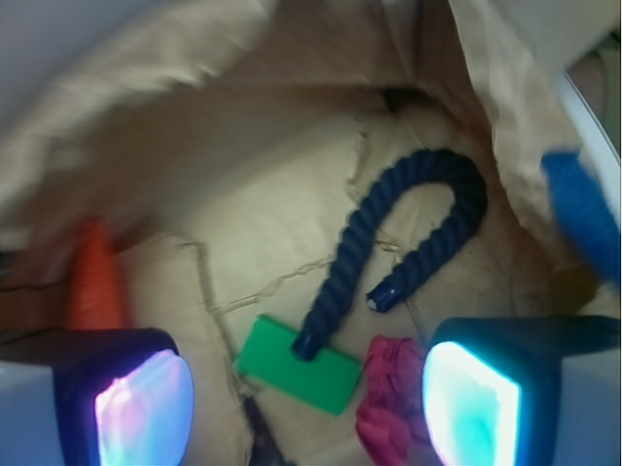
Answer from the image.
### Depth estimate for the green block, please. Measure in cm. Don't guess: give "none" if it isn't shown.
16.6 cm.

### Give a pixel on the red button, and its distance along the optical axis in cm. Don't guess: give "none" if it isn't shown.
none

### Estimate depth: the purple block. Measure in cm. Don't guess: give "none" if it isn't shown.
none

